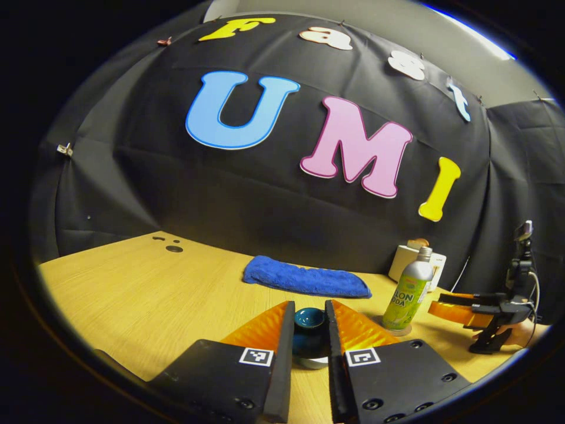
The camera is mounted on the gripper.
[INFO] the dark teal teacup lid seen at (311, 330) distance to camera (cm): 10.3
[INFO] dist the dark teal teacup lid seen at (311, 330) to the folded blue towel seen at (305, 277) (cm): 35.8
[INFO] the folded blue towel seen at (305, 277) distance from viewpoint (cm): 44.6
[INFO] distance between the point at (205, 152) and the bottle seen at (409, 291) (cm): 63.6
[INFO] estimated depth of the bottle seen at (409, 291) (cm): 22.6
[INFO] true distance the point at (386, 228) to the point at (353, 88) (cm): 59.0
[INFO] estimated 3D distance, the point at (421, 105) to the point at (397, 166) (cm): 38.5
